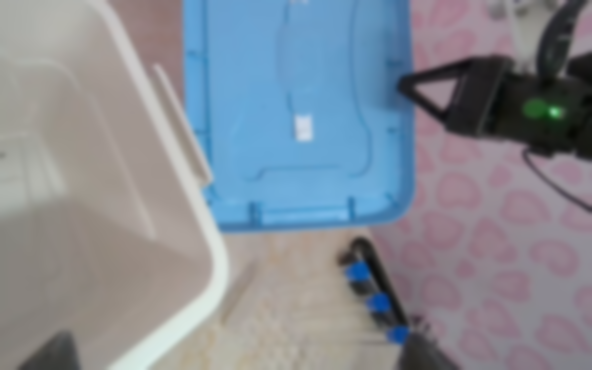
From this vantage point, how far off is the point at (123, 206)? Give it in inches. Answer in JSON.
{"value_in": 10.2}
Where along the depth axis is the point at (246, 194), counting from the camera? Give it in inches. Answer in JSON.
{"value_in": 13.3}
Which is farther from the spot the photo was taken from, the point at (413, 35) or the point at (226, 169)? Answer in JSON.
{"value": "point at (413, 35)"}
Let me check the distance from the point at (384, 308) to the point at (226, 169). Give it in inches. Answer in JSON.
{"value_in": 8.1}
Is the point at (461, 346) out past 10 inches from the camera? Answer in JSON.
{"value": true}
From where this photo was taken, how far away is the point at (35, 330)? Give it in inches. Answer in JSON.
{"value_in": 10.4}
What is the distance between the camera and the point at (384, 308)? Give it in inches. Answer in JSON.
{"value_in": 14.6}
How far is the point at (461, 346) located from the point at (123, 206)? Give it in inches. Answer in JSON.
{"value_in": 27.9}
